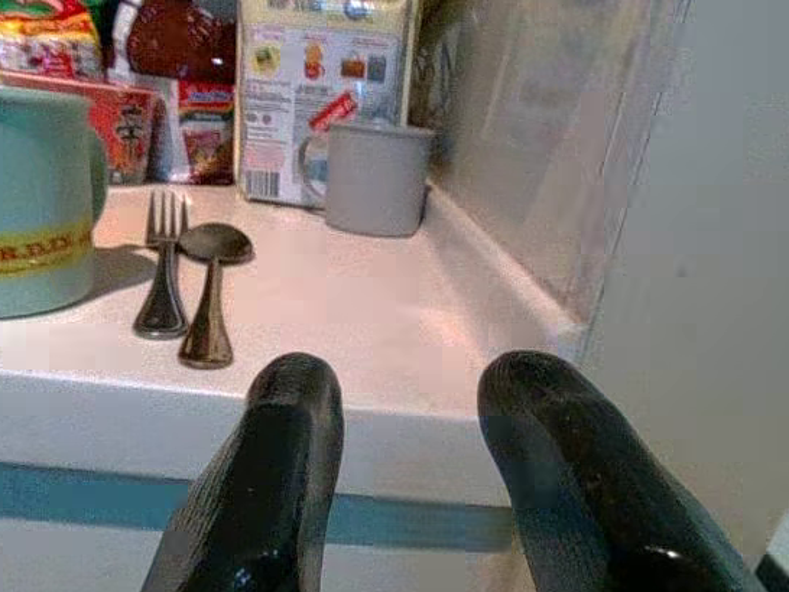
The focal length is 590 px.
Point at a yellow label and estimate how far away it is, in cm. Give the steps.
Location: (46, 249)
Endpoints: (39, 228), (47, 271)
Size in pixels = sqrt((47 - 39)**2 + (271 - 228)**2) = 44 px
Physical size ~ 1.7 cm
Depth = focal length * physical size / size in pixels = 590 * 1.7 / 44 = 22.8 cm
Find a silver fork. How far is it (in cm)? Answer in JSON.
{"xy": [162, 321], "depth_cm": 23.3}
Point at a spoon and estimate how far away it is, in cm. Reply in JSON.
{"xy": [217, 244], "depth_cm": 33.9}
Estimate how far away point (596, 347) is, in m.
0.19
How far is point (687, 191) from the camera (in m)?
0.17
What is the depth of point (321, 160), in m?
0.51
